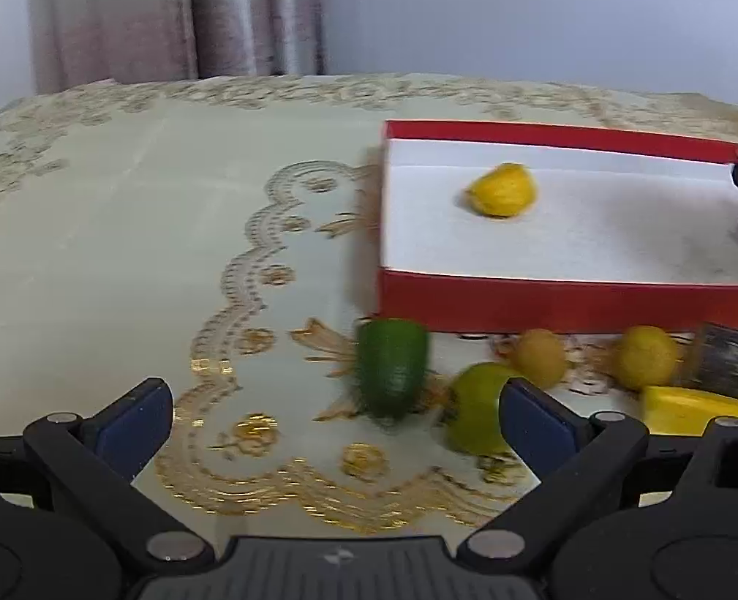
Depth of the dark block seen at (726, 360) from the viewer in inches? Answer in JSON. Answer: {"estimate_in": 7.9}
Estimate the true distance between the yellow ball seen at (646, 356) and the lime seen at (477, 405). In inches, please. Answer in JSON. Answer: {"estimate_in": 3.3}
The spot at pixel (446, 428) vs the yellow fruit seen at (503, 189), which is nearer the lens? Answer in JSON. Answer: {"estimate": "spot at pixel (446, 428)"}
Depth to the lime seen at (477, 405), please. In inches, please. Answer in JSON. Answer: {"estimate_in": 7.6}
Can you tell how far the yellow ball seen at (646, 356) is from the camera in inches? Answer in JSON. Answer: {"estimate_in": 8.4}
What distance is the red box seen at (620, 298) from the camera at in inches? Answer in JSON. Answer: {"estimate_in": 9.2}
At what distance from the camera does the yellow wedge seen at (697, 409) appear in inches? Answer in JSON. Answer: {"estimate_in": 7.4}
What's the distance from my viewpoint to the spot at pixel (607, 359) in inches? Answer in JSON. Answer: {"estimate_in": 9.5}
